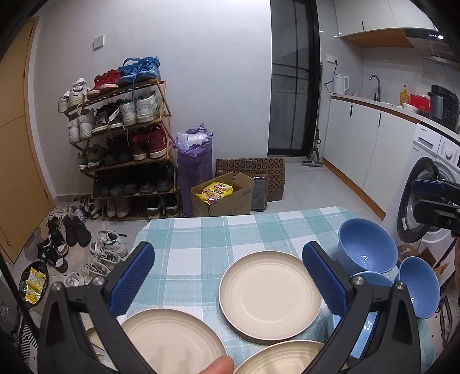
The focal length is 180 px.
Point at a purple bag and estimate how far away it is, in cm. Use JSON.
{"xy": [194, 144], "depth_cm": 81.2}
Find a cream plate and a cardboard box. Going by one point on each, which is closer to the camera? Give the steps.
Cream plate: pixel (269, 295), depth ≈ 28.9 cm
Cardboard box: pixel (237, 204), depth ≈ 93.8 cm
Depths: 28.9 < 93.8
Answer: cream plate
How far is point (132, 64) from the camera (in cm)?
66.4
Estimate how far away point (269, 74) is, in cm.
92.6
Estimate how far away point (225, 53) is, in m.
0.836
